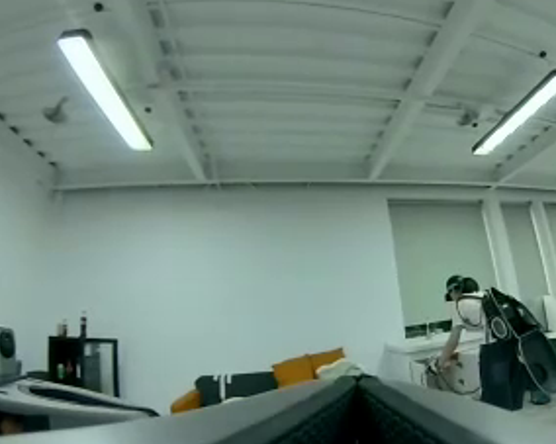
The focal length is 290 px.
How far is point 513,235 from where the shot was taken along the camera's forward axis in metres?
3.392

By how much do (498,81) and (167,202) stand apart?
3.501 metres

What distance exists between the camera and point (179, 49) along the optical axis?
1.910 meters

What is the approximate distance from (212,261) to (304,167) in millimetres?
1410

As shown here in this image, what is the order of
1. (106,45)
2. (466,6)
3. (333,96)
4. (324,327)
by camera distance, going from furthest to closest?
(324,327) > (333,96) > (106,45) > (466,6)

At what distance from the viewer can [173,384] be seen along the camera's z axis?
277.6cm

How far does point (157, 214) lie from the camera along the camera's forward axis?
3356 mm

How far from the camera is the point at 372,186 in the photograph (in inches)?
135.00

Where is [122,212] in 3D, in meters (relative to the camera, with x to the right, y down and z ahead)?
(-1.774, -0.115, 3.375)

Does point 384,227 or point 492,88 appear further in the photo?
point 384,227

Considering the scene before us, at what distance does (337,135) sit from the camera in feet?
9.262

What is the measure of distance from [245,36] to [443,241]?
316.4cm

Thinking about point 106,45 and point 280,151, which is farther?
point 280,151

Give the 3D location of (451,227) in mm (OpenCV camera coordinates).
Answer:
(2242, 71, 3432)

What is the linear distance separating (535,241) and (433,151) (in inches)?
93.35

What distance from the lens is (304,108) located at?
8.146 feet

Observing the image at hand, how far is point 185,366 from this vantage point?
9.291 feet

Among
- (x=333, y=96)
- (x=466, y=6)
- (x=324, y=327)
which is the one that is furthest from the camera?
(x=324, y=327)

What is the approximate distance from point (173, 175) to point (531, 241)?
193.75 inches

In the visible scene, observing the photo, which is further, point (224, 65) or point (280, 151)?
point (280, 151)

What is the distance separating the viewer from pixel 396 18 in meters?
1.559

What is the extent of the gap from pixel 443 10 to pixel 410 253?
264.0 centimetres

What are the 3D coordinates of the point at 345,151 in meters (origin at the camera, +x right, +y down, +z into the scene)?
(0.702, -0.764, 3.094)
